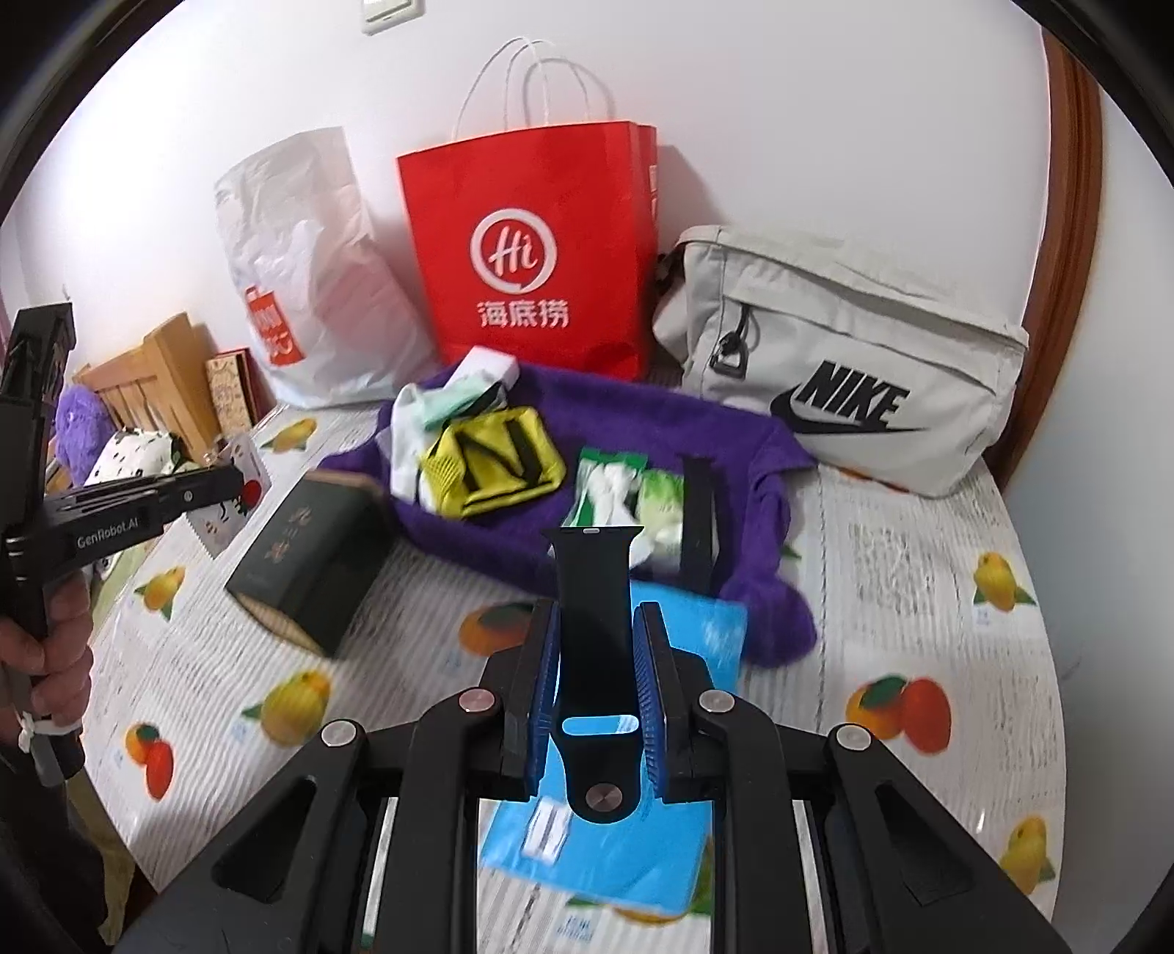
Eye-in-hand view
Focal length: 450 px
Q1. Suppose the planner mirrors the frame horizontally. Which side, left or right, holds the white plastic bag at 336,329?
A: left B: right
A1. B

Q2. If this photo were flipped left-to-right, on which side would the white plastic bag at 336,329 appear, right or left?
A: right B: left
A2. A

